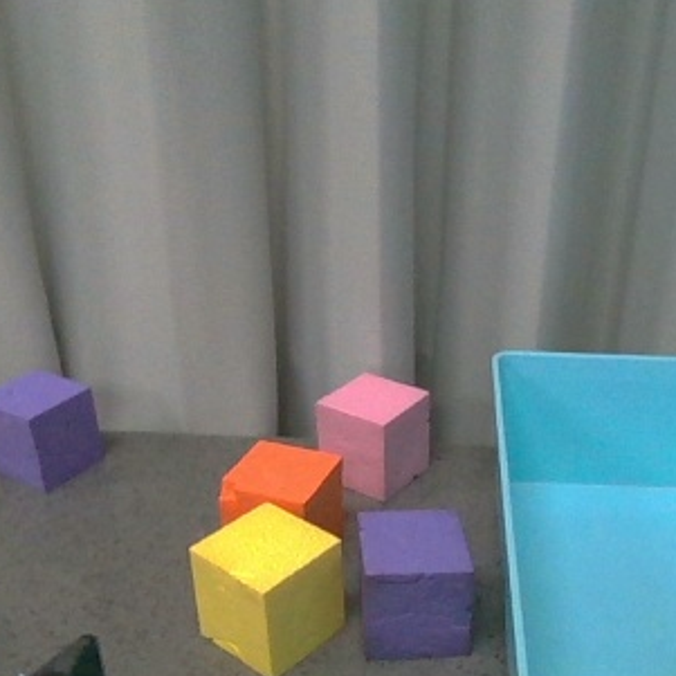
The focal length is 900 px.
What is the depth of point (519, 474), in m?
0.656
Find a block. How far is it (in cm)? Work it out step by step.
Pixel: (268, 582)
Edges: (229, 524), (313, 649)
Span in the image = sqrt((313 - 229)**2 + (649 - 524)**2) = 151 px
Actual span ~ 8.3 cm
Distance = focal length * actual span / span in the image = 900 * 8.3 / 151 = 49.5 cm
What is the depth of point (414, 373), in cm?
70.4
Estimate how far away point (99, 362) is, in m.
0.720
